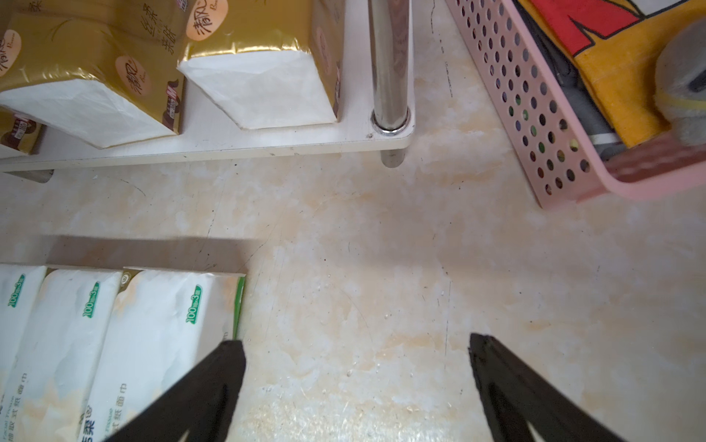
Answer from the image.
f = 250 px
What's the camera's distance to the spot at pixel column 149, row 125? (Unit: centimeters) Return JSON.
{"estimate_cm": 21}
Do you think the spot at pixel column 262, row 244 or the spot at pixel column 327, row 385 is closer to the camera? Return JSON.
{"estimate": "spot at pixel column 327, row 385"}
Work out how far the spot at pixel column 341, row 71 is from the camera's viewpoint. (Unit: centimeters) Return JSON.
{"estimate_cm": 21}
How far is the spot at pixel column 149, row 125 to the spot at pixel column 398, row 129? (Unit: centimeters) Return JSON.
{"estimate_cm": 21}
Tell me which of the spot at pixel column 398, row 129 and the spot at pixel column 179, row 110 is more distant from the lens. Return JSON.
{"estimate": "spot at pixel column 179, row 110"}
